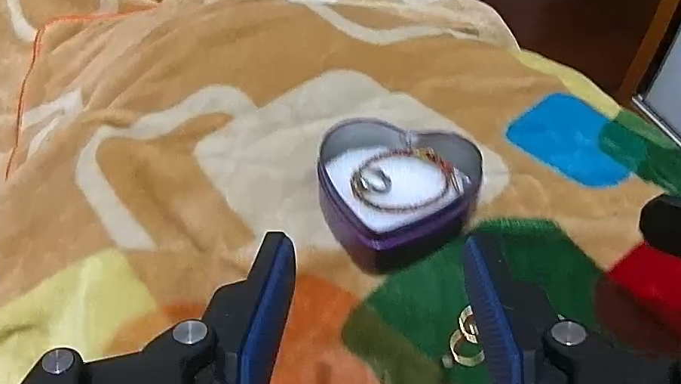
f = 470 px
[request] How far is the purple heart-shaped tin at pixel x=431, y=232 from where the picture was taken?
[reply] I'd say 245mm.
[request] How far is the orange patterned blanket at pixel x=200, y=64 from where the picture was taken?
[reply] I'd say 340mm.
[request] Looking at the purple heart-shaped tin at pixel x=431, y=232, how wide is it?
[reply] I'd estimate 89mm.
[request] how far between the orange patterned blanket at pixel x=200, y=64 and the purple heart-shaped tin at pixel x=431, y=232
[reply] Somewhere around 220mm.
